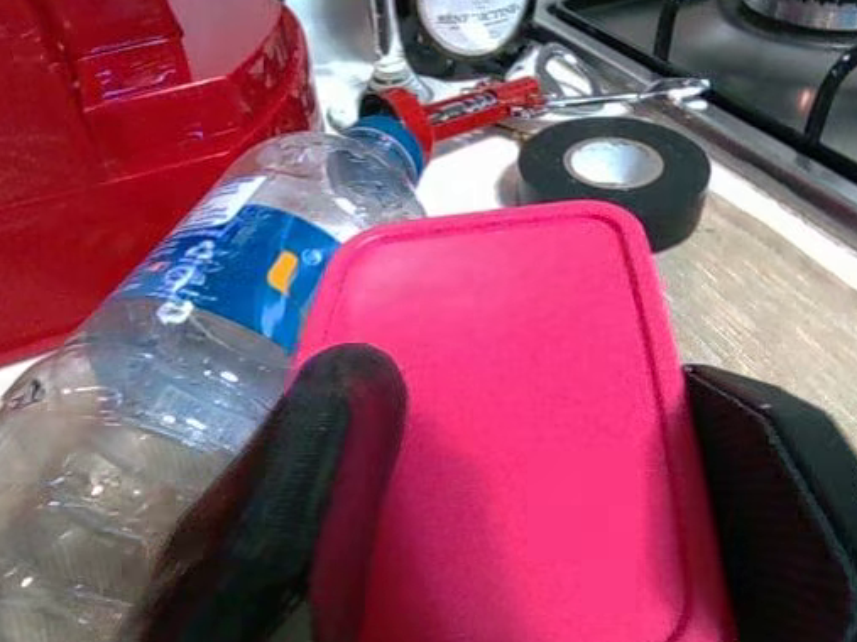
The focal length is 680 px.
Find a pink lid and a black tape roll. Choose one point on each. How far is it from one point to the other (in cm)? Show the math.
Pink lid: pixel (516, 418), depth ≈ 10.5 cm
Black tape roll: pixel (614, 171), depth ≈ 26.2 cm
Difference in the image plane ≈ 8.5 cm
Depth difference = 26.2 - 10.5 = 15.7 cm
Straight-line distance = √(difference in the image plane² + depth difference²) = √(8.5² + 15.7²) = 17.9 cm
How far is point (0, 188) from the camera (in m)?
0.19
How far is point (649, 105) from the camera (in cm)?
33.1
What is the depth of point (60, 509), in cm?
11.3
